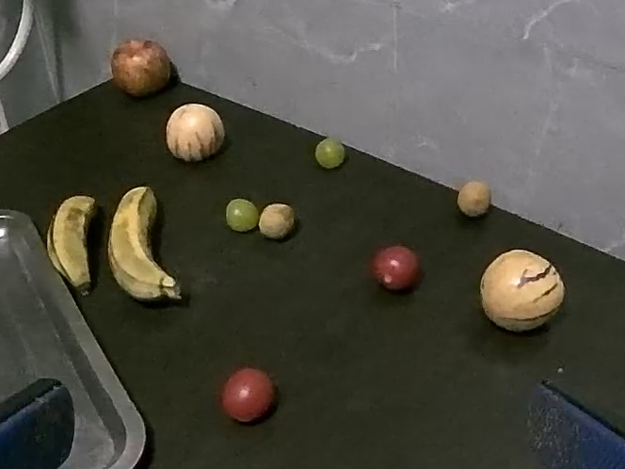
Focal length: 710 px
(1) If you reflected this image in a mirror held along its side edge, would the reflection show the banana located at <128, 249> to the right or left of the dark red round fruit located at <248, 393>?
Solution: Right
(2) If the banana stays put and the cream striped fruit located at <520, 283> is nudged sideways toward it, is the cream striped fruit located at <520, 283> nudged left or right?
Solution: Left
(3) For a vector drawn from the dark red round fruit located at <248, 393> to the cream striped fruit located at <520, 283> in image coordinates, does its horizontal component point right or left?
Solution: Right
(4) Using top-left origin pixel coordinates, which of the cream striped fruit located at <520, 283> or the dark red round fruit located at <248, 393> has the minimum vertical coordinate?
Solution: The cream striped fruit
